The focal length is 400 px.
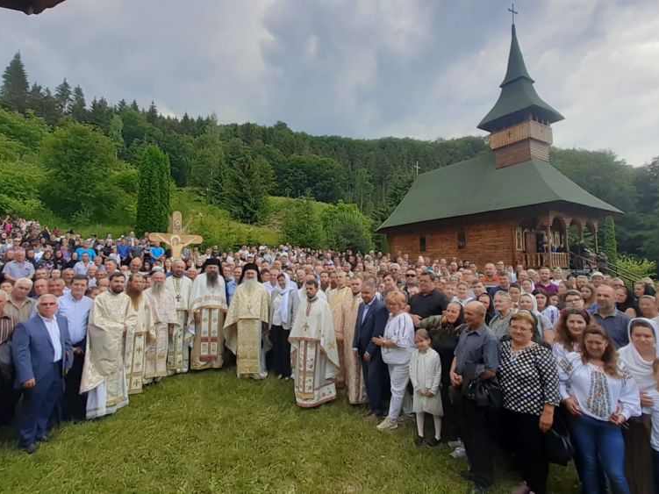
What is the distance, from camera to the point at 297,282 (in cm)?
849

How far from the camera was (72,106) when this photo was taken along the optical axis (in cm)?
6941

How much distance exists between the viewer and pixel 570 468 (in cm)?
418

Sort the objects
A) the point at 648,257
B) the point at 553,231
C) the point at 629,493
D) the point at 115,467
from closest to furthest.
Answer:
the point at 629,493
the point at 115,467
the point at 553,231
the point at 648,257

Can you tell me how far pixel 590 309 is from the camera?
17.5 ft

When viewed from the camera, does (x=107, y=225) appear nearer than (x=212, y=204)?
Yes

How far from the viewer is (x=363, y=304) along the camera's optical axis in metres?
5.73

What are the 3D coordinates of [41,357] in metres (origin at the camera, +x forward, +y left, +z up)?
(4.32, 3.13, -1.20)

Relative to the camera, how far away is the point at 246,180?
36111mm

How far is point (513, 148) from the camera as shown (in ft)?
79.4

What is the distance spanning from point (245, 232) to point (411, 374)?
25.7m

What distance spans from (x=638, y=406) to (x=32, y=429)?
5.85 m

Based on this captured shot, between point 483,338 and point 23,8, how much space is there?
3.94 metres

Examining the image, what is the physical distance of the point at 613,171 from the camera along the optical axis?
44083 millimetres

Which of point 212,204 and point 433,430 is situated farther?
point 212,204

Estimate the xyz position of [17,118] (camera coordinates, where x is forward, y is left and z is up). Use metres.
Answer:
(37.04, 29.03, 12.02)

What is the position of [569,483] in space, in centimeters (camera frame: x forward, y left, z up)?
(391, -230, -227)

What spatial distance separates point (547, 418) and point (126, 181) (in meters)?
34.5

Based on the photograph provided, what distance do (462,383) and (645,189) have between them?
50.6m

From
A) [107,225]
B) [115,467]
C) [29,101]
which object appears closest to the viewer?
[115,467]

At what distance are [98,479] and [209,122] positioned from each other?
81.5 m

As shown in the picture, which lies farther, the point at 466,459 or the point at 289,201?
the point at 289,201

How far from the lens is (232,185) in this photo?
36.5 metres
